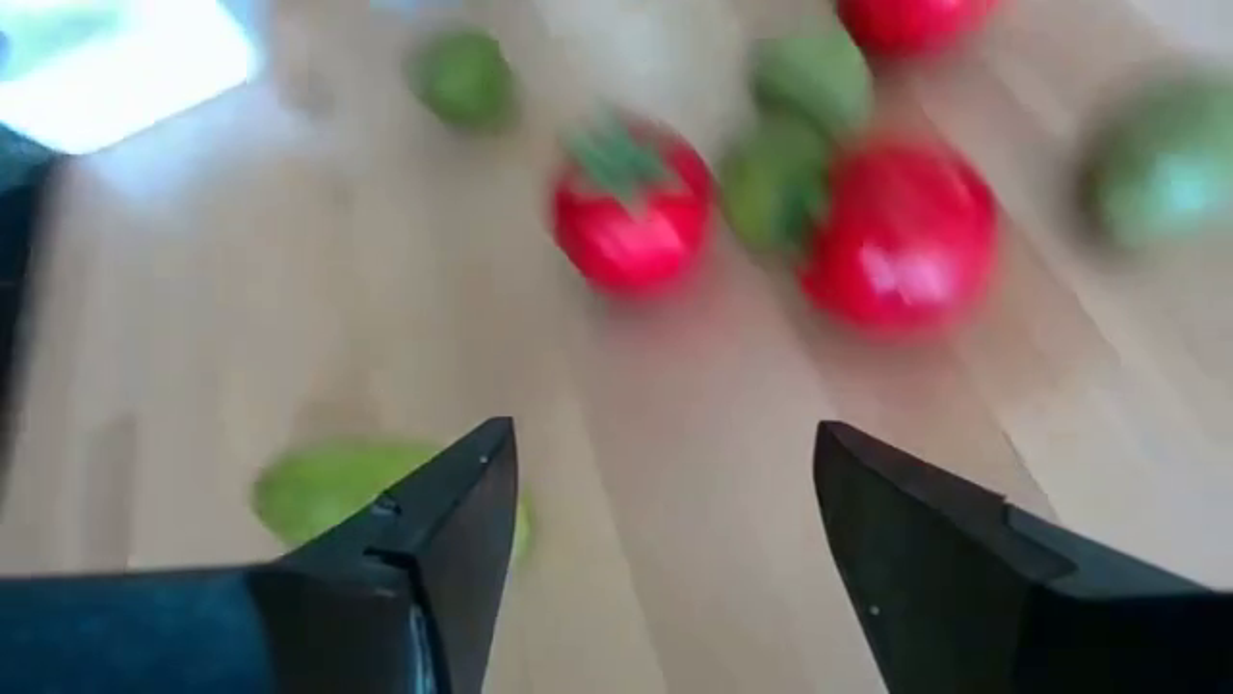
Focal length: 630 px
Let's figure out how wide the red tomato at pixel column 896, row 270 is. ~5.4 cm
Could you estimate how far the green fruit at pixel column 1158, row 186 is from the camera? ~20.5 cm
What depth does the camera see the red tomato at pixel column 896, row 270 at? ~19.9 cm
